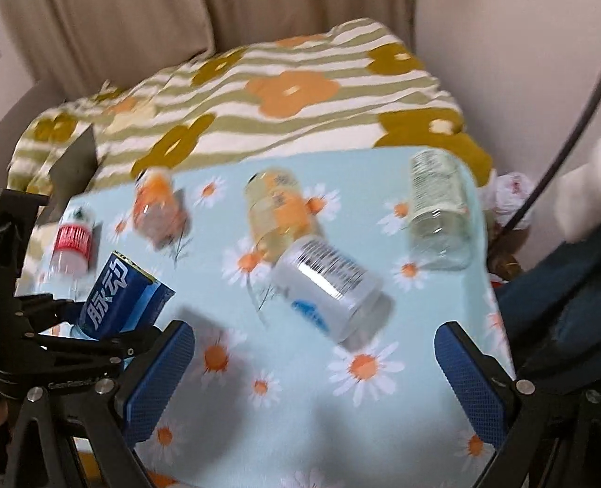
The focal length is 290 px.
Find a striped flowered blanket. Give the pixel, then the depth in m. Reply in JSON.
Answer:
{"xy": [274, 98], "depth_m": 0.790}

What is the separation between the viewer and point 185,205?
361mm

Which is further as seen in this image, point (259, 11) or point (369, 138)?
point (259, 11)

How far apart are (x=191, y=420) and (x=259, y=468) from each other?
77mm

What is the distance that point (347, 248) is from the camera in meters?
0.288

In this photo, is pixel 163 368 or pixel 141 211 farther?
pixel 141 211

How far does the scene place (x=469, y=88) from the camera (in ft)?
2.433

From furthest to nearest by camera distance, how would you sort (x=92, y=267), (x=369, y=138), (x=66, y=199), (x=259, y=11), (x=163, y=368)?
1. (x=259, y=11)
2. (x=66, y=199)
3. (x=369, y=138)
4. (x=92, y=267)
5. (x=163, y=368)

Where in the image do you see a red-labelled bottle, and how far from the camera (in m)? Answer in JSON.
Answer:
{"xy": [73, 247], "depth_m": 0.305}

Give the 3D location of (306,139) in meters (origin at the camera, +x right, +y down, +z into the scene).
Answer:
(0.010, -0.207, 0.544)

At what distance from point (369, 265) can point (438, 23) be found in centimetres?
111.7

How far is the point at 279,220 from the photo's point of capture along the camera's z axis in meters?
0.247

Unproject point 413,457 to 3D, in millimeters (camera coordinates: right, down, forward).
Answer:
(89, 174, 172)

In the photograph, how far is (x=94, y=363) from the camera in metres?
0.118

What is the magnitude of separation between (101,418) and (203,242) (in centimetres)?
28.3

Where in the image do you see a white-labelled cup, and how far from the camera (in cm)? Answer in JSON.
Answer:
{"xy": [330, 285], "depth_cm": 20.6}

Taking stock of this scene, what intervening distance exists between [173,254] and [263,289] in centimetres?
12.7

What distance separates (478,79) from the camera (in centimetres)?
67.2

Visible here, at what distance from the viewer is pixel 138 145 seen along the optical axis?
84.7 centimetres

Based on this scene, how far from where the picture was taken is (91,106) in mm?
1130
